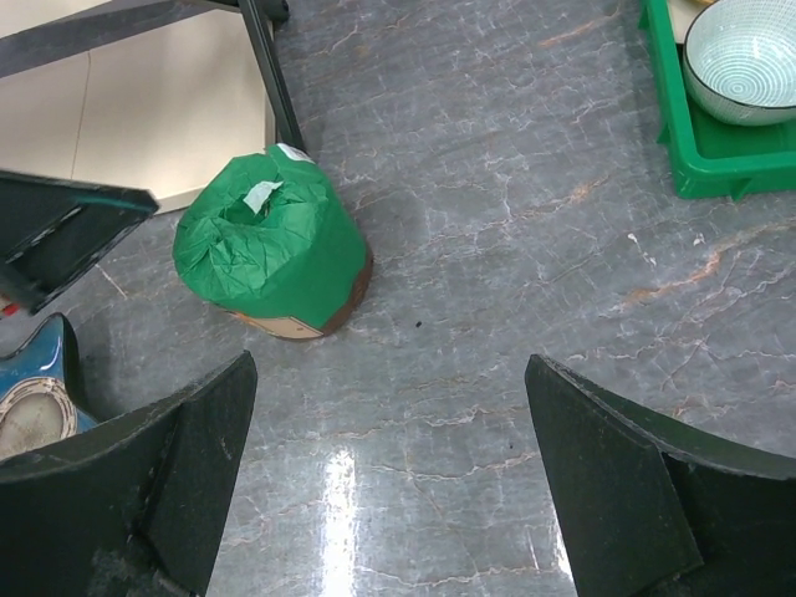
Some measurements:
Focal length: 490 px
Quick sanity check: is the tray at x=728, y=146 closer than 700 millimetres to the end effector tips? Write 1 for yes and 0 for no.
1
